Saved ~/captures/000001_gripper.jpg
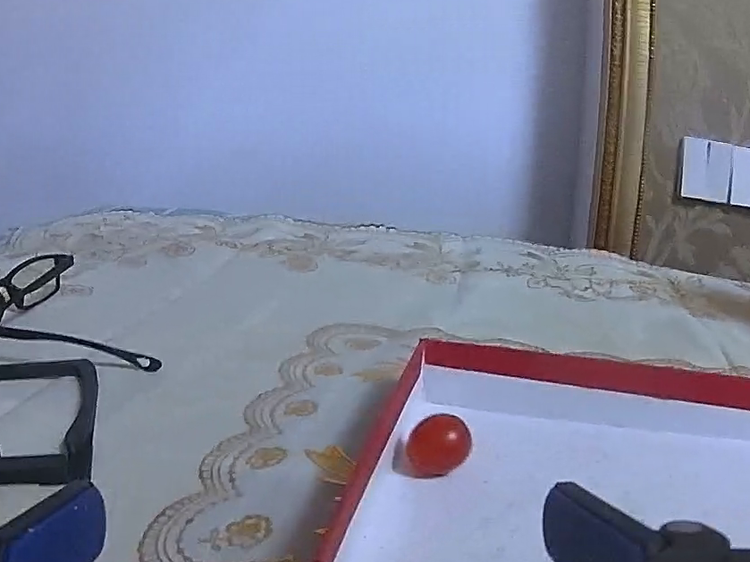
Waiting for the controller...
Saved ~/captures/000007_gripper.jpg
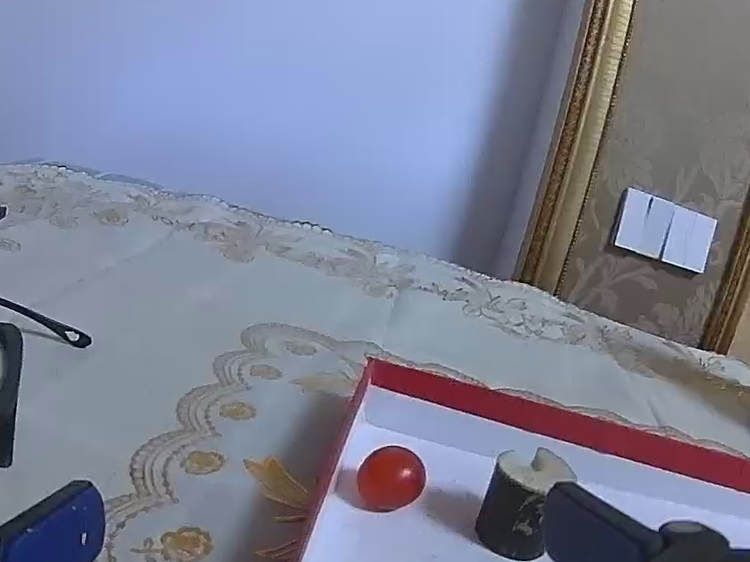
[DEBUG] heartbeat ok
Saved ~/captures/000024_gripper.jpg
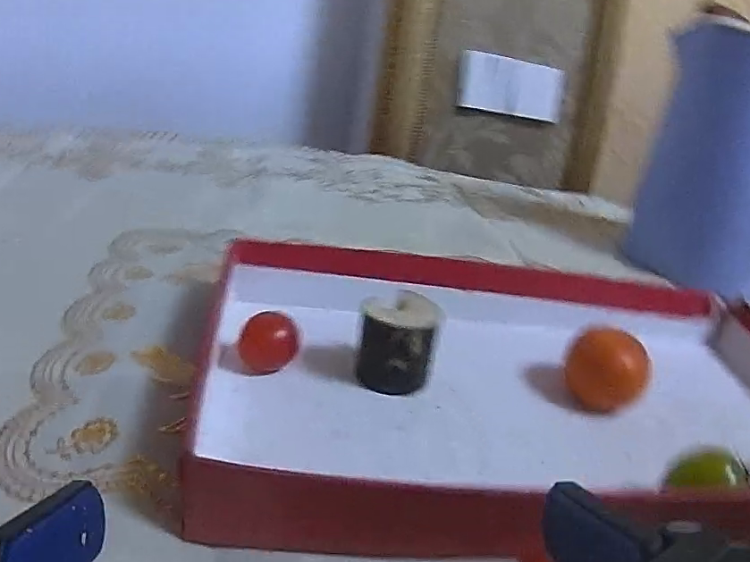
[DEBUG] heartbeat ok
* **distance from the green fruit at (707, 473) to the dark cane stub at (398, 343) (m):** 0.14
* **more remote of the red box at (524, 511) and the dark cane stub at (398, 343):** dark cane stub
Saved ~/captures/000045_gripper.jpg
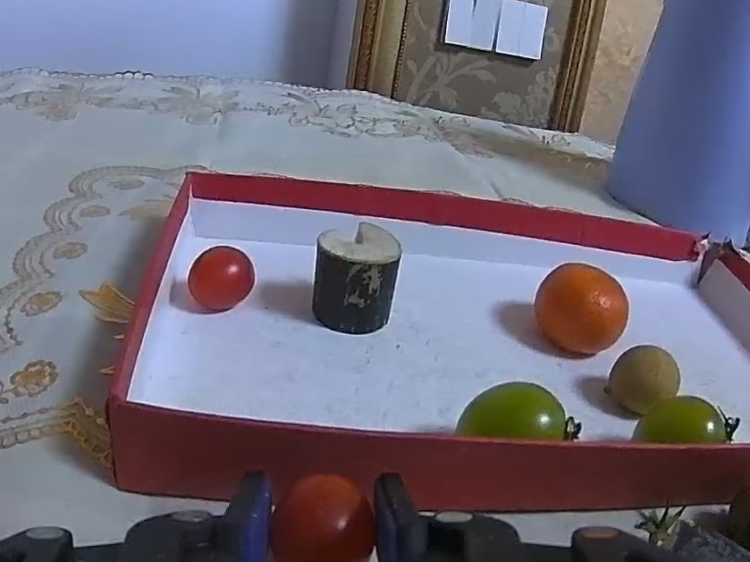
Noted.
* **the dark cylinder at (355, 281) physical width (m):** 0.03
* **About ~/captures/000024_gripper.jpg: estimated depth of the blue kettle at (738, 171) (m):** 0.45
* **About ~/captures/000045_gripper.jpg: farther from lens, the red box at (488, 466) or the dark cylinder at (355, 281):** dark cylinder
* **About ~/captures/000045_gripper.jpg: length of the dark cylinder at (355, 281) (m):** 0.05
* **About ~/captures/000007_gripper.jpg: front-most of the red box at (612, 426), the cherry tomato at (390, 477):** cherry tomato
